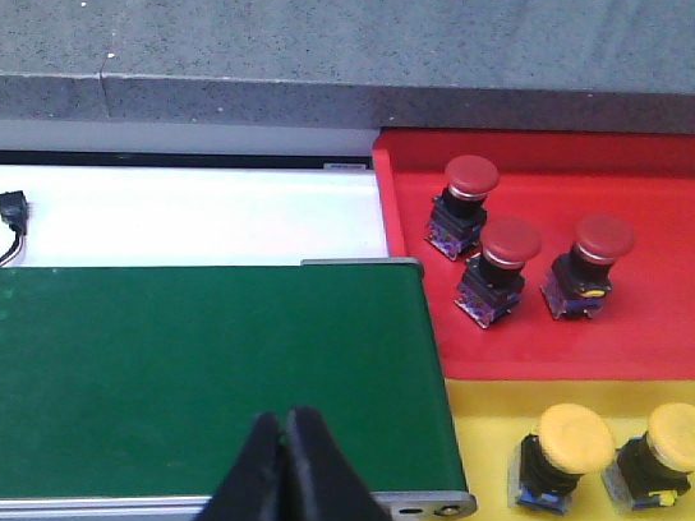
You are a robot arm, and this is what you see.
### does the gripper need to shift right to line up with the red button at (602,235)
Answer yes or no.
yes

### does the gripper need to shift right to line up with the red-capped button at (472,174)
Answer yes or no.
yes

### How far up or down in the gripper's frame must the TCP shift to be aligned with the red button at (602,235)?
down by 0.040 m

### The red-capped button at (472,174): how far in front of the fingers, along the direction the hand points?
0.348 m

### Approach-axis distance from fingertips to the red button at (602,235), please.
0.296 m

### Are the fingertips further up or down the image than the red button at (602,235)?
down

